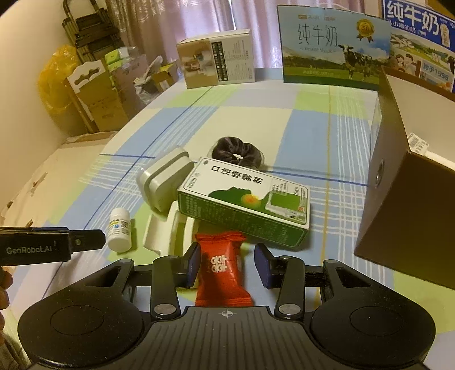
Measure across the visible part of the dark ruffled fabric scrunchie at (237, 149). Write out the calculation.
Actual span ≈ 5.7 cm
Opposite edges: (215, 145), (261, 157)
Span in pixels = √((261 − 215)² + (157 − 145)²) = 48 px
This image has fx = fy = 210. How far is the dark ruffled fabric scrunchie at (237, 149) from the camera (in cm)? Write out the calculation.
Depth = focal length × actual span ÷ span in pixels = 210 × 5.7 ÷ 48 = 24.9 cm
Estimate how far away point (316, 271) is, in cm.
8.5
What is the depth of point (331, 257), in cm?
17.4
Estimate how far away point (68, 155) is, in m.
1.058
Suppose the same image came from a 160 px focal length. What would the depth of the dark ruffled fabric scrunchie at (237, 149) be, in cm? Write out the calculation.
Depth = focal length × actual span ÷ span in pixels = 160 × 5.7 ÷ 48 = 19.0 cm
